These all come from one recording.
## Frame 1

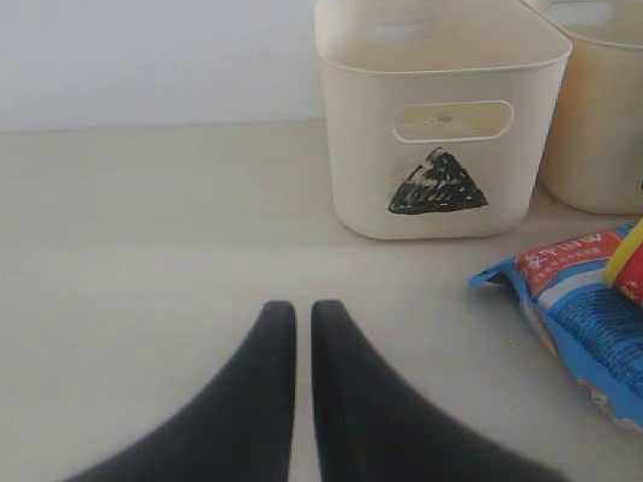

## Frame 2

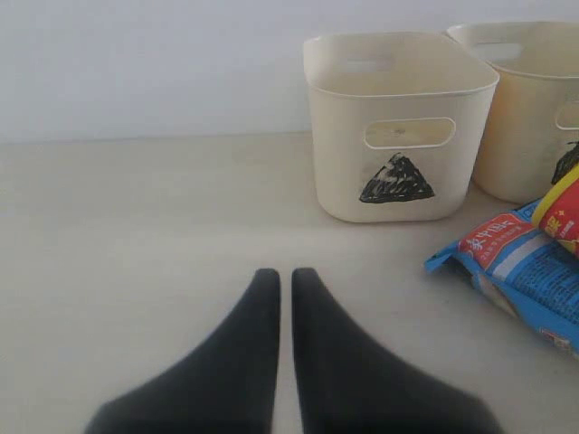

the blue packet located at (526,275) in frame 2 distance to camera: 31.1 cm.
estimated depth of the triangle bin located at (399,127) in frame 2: 44.2 cm.
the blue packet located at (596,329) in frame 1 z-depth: 31.8 cm.
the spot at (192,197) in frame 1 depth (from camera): 53.3 cm.
